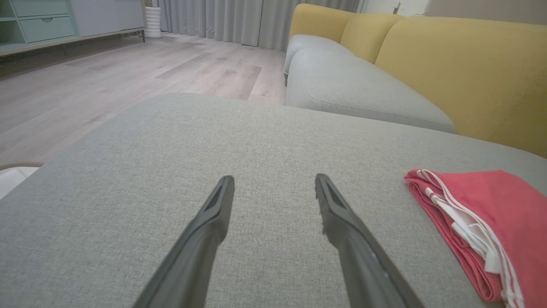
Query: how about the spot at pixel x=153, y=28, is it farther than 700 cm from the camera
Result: No
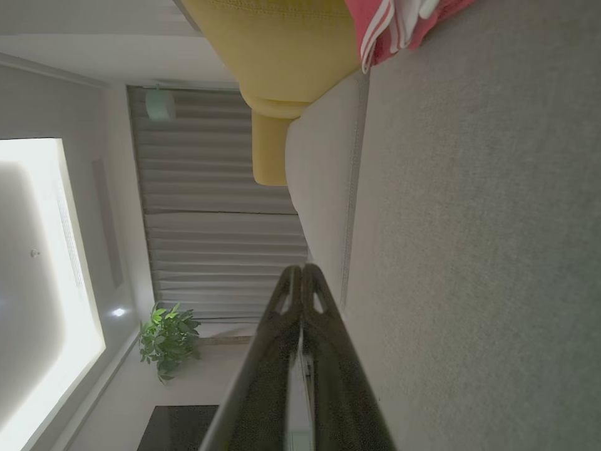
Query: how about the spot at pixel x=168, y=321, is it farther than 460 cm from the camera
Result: No
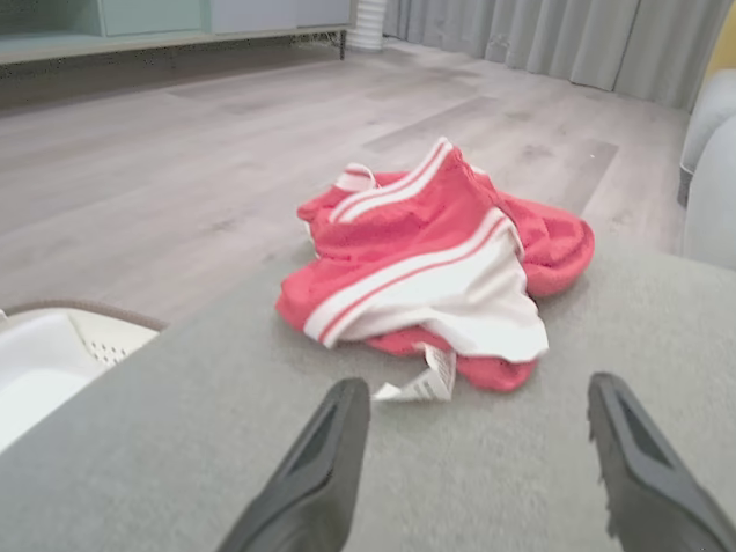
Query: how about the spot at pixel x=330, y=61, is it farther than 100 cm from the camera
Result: Yes
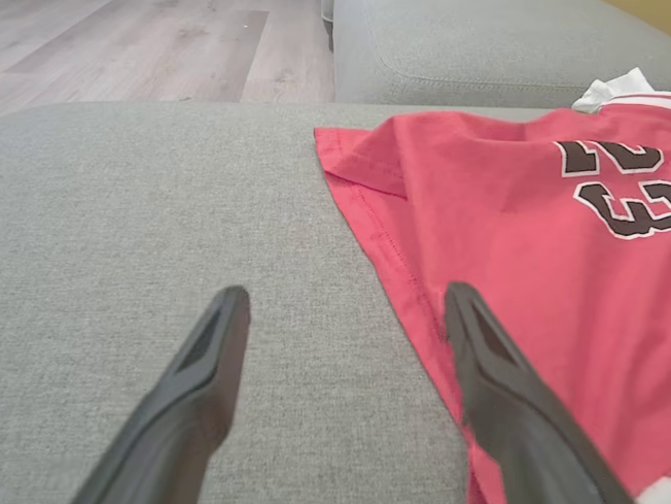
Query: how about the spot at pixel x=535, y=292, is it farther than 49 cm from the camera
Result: No
